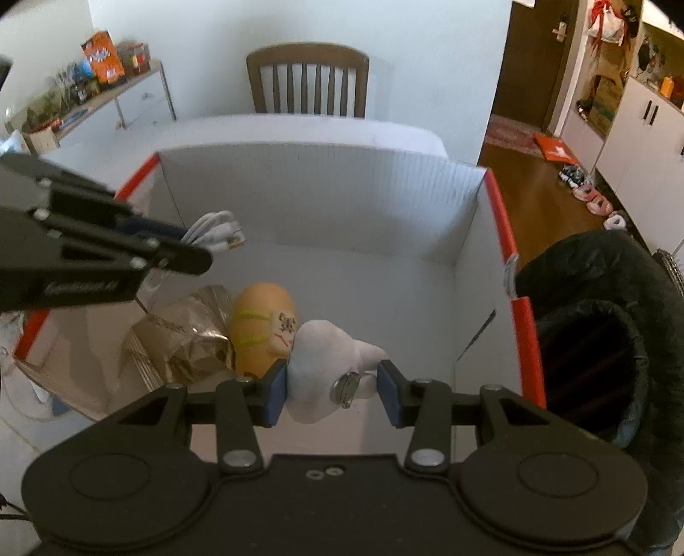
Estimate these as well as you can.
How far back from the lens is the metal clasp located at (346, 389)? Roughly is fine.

13 cm

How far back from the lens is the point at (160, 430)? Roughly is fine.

6 cm

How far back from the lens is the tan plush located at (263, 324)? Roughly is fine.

20 cm

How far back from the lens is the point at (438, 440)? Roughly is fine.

6 cm

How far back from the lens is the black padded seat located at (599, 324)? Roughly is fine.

32 cm

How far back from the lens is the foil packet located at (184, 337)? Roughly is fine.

20 cm

